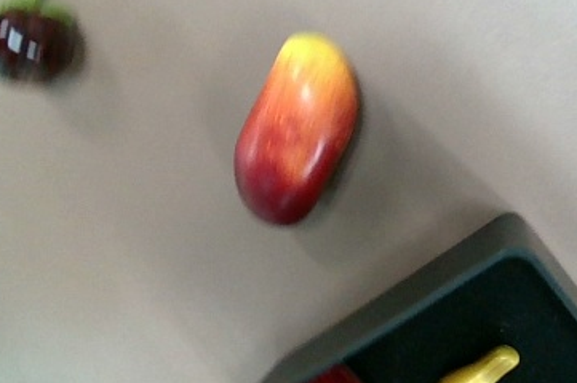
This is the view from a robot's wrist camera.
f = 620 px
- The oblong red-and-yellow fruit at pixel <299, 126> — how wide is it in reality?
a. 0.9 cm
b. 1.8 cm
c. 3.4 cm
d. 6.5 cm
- d
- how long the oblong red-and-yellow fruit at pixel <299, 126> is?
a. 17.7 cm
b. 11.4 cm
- b
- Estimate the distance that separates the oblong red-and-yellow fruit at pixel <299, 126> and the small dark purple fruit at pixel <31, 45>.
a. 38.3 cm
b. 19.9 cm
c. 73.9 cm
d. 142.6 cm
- b
